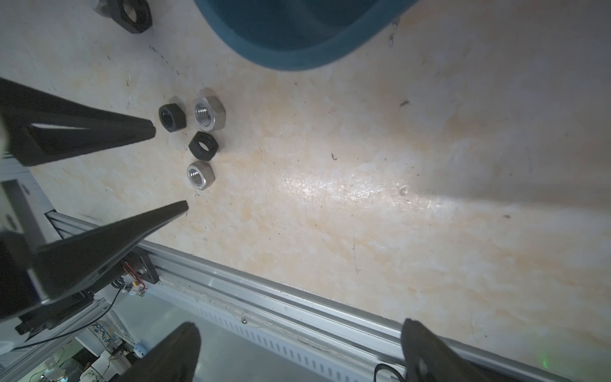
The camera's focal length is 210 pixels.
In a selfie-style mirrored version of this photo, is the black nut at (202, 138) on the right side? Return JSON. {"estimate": "yes"}
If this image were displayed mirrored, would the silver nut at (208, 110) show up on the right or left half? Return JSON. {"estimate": "right"}
